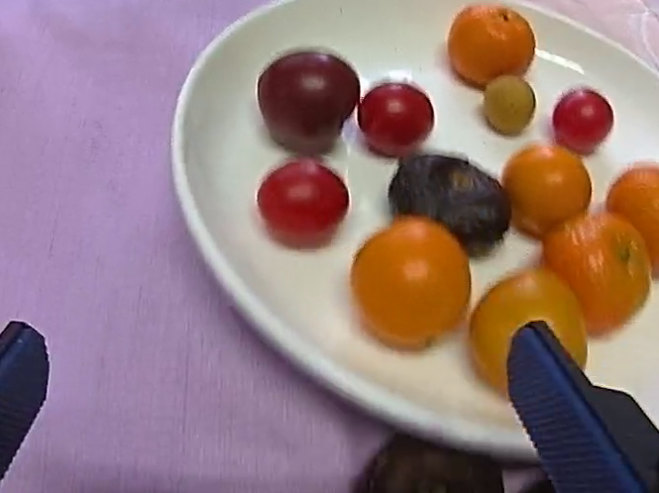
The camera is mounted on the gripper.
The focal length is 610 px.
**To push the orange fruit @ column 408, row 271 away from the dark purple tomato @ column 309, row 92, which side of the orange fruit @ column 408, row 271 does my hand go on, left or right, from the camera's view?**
Left

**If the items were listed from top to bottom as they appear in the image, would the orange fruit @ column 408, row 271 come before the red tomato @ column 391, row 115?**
No

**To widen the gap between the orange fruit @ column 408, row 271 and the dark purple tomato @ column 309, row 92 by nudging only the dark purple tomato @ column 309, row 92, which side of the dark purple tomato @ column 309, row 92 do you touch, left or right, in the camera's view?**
Right

